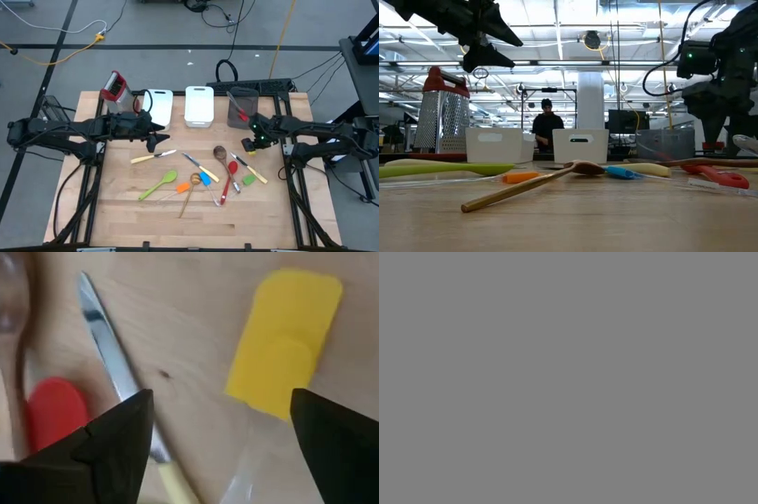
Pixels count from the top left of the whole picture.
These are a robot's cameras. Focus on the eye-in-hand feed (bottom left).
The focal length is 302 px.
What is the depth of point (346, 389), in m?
0.123
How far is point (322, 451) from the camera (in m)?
0.085
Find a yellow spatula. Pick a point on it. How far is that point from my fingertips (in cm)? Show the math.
Where the fingertips would meet: at (221, 401), depth ≈ 10.9 cm
Yellow spatula: at (284, 341), depth ≈ 12.1 cm
Forward = object depth − fingertip depth = 12.1 − 10.9 = 1.2 cm
Right of the fingertips ≈ 2.7 cm
Down from the fingertips ≈ -2.2 cm
Distance = √(forward² + right² + down²) = √(1.2² + 2.7² + (-2.2)²) = 3.7 cm
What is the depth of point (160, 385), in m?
0.156
